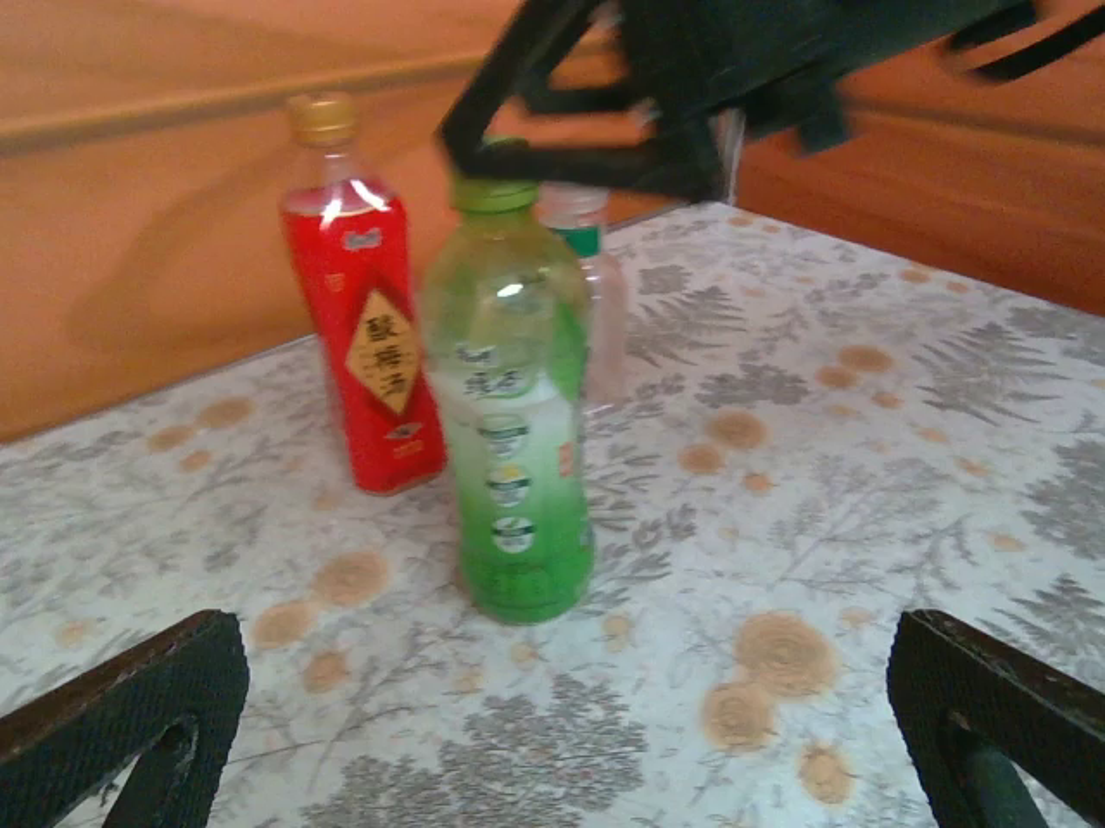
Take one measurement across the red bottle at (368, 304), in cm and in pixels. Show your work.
True span ≈ 21.5 cm
Endpoints: (309, 95), (418, 480)
Span in pixels = √((418 - 309)² + (480 - 95)²) = 400 px
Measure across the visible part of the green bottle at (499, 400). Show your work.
True span ≈ 5.6 cm
Endpoints: (437, 401), (580, 399)
Span in pixels = √((580 - 437)² + (401 - 399)²) = 143 px
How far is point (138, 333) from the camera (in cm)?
52.9
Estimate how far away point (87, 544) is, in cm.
38.3
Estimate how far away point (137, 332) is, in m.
0.527
